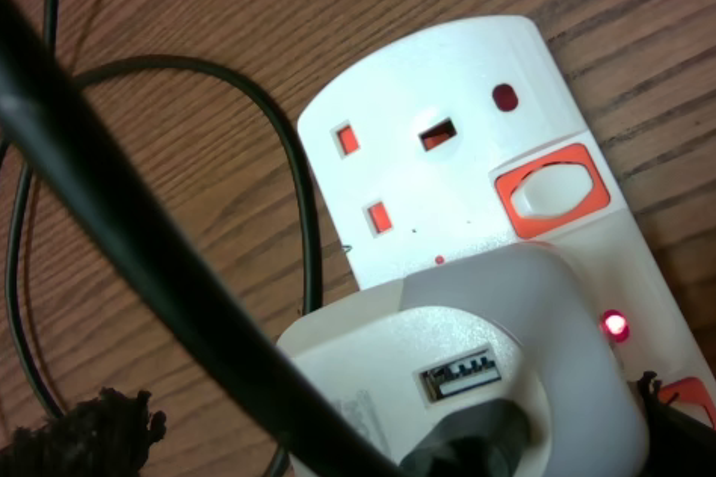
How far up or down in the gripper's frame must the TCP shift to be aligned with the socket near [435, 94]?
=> up 5.4 centimeters
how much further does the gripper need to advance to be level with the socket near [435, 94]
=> 4.9 centimeters
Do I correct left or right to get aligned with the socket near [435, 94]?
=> right
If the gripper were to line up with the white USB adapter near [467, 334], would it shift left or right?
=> right
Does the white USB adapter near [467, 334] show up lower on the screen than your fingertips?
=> no
